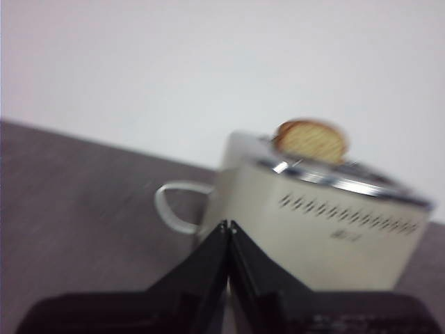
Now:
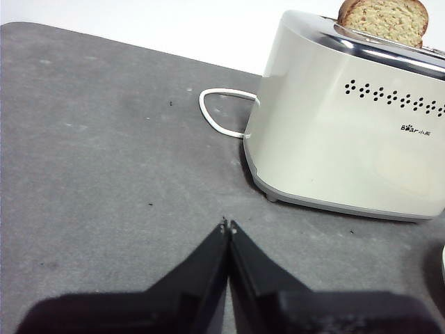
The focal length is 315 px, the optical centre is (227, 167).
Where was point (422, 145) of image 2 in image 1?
[352, 249]
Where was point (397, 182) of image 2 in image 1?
[335, 282]
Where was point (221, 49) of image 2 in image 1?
[178, 147]
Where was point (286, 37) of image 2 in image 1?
[232, 155]
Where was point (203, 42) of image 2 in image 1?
[161, 141]
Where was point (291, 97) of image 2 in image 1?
[237, 206]
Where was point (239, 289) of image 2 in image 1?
on the gripper
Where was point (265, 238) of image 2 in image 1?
out of view
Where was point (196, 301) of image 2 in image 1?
on the gripper
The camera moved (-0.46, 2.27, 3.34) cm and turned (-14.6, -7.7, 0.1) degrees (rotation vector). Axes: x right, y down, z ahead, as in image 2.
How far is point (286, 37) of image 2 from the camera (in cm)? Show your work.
In image 1: (232, 155)
Lens distortion: small
Corrected for the turn = (232, 155) rotated by (14.6, 7.7, -0.1) degrees = (276, 71)
Shift in y = 71 - 37 = 34 px
Pixels from centre = 71 - 167 = -96 px
Depth = (focal length · move down - pixels from centre · move ahead) / shift = (315 · 2.27 - (-96) · 3.34) / 34 = (715.05 - (-320.64)) / 34 = 1035.69 / 34 = 30.5 cm
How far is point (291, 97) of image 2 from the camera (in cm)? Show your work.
In image 1: (237, 206)
Lens distortion: small
Corrected for the turn = (237, 206) rotated by (14.6, 7.7, -0.1) degrees = (280, 125)
Shift in y = 125 - 97 = 28 px
Pixels from centre = 125 - 167 = -42 px
Depth = (focal length · move down - pixels from centre · move ahead) / shift = (315 · 2.27 - (-42) · 3.34) / 28 = (715.05 - (-140.28)) / 28 = 855.33 / 28 = 30.5 cm
